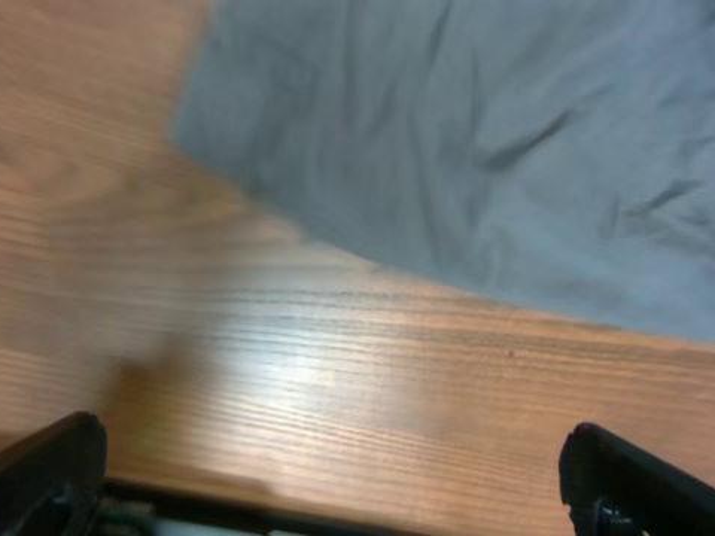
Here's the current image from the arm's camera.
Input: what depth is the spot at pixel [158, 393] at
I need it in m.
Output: Estimated at 0.293 m.
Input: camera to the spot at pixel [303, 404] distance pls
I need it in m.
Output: 0.303 m or so.
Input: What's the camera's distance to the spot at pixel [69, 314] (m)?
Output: Its depth is about 0.270 m.
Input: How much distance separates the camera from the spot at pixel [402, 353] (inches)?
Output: The camera is 11.6 in from the spot at pixel [402, 353].
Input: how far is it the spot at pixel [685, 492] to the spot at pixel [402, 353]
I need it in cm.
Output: 22.8 cm
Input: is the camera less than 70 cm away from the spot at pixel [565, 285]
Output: yes
